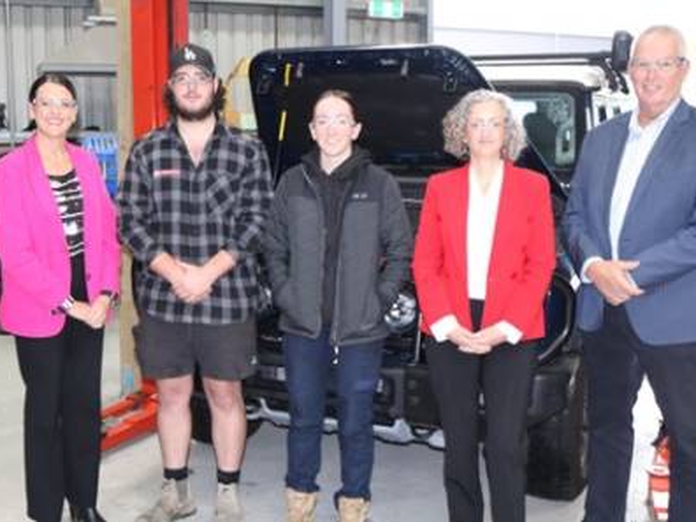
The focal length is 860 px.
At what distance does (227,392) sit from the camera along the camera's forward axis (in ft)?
9.73

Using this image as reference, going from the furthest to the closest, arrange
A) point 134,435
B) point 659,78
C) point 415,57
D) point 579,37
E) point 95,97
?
1. point 579,37
2. point 95,97
3. point 134,435
4. point 415,57
5. point 659,78

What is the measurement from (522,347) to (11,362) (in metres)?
3.97

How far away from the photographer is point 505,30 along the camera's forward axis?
43.9 ft

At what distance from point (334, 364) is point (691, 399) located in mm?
1086

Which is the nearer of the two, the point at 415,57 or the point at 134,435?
the point at 415,57

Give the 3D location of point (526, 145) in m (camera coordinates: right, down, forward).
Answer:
(0.58, -0.38, 2.83)

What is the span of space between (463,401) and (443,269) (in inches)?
16.0

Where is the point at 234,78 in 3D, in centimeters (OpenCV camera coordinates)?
(-95, -153, 718)

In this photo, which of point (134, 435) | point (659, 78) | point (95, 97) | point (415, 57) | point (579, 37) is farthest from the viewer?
point (579, 37)

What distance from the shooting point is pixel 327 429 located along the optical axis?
3.16m

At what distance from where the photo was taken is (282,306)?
2.82 m

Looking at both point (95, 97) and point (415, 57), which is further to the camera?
point (95, 97)

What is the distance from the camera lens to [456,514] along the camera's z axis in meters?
2.73

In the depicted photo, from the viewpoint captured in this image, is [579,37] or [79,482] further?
[579,37]

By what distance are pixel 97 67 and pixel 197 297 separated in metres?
5.14

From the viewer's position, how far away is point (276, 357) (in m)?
3.12

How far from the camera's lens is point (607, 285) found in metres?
2.51

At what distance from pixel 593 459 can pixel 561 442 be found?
15.2 inches

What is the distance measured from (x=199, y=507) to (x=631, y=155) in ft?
6.56

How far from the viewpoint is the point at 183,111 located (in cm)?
282

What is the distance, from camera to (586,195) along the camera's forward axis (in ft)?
8.78

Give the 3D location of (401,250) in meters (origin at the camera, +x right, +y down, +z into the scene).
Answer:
(0.17, -0.03, 2.80)
